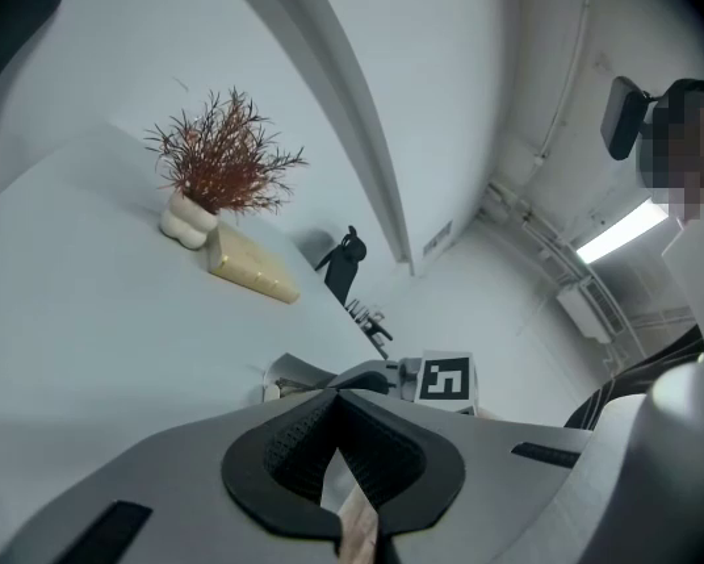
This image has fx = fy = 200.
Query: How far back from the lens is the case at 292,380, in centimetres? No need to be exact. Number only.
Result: 25
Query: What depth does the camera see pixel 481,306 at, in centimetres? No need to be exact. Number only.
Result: 284
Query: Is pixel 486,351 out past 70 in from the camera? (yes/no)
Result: yes
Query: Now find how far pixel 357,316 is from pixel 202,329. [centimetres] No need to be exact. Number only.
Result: 260
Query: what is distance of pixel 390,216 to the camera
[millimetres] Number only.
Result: 1760
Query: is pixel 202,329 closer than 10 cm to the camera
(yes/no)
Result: no
